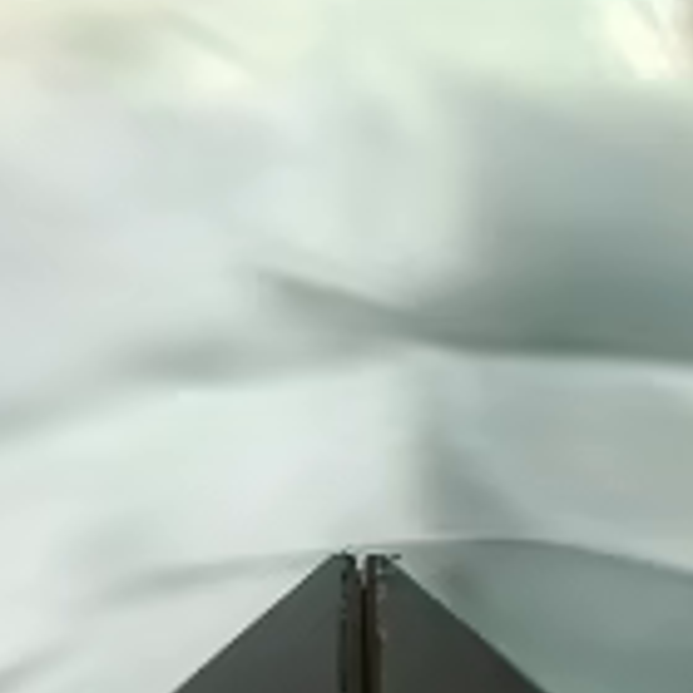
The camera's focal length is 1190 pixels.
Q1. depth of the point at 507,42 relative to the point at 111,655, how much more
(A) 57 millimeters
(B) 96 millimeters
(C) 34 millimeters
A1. (A) 57 millimeters

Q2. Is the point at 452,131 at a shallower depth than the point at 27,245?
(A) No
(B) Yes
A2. (A) No

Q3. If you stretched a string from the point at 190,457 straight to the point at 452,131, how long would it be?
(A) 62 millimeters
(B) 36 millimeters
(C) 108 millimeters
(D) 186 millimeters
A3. (C) 108 millimeters

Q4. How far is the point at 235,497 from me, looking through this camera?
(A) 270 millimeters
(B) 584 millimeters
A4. (A) 270 millimeters

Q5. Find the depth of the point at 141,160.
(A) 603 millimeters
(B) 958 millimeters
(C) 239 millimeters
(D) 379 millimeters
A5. (C) 239 millimeters

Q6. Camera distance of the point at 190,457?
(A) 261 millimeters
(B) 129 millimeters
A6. (A) 261 millimeters

